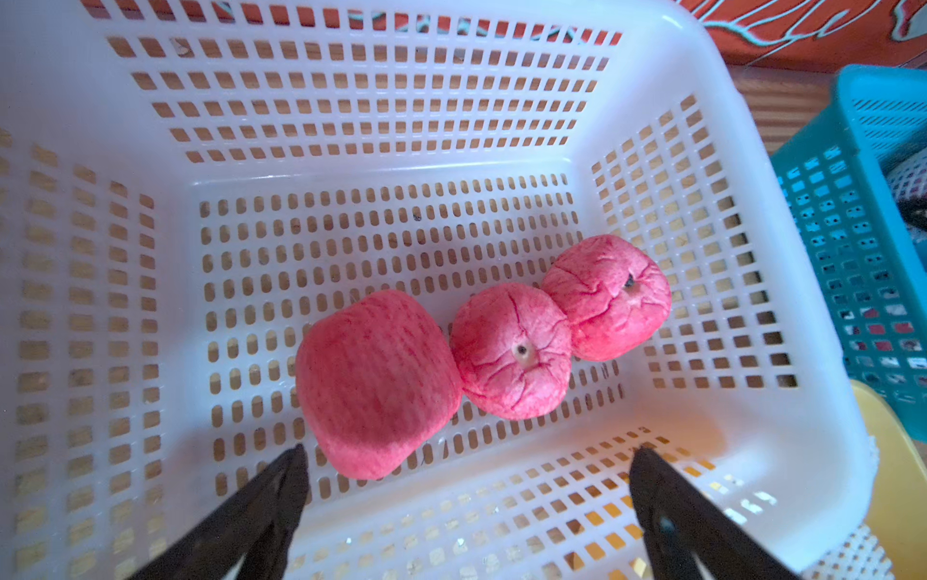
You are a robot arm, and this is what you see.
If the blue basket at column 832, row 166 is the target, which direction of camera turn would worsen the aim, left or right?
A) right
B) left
B) left
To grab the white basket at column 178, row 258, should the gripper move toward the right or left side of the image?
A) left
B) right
A) left
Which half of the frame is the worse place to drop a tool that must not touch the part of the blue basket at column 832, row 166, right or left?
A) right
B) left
A) right
